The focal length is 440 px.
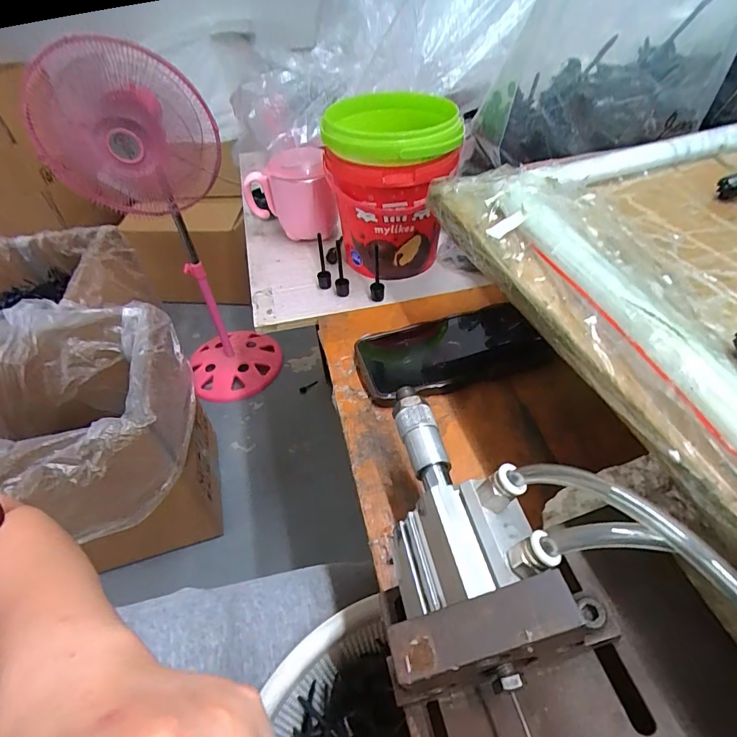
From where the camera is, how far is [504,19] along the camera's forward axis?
0.47m

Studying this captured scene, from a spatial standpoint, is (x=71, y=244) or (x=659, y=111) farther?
(x=71, y=244)

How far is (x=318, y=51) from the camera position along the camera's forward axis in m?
0.65

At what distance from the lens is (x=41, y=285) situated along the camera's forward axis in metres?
1.20

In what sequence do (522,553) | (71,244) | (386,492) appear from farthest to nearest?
(71,244)
(386,492)
(522,553)

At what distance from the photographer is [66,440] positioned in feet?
2.19

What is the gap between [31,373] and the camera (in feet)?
2.81

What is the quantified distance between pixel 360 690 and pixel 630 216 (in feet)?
1.49

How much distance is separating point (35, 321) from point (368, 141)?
2.566 ft

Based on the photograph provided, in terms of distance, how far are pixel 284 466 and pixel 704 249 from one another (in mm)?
1042

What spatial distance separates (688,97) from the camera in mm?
360

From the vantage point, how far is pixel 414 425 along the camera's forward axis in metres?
0.26

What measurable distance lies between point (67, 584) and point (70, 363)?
0.79 metres

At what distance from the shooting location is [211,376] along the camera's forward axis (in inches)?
52.92

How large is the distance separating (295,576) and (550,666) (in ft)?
1.13

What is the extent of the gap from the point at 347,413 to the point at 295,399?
98.1 cm

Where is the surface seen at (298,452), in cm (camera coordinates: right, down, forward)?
(-18.8, 22.5, 118.4)

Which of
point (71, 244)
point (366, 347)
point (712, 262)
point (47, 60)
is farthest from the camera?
point (71, 244)

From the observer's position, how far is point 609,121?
37.0 centimetres

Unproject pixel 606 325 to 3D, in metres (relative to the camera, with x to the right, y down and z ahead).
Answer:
(0.114, -0.020, 0.210)

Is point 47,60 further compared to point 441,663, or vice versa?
point 47,60

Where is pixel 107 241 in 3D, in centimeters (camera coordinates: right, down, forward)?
(-68.4, -33.2, 115.6)
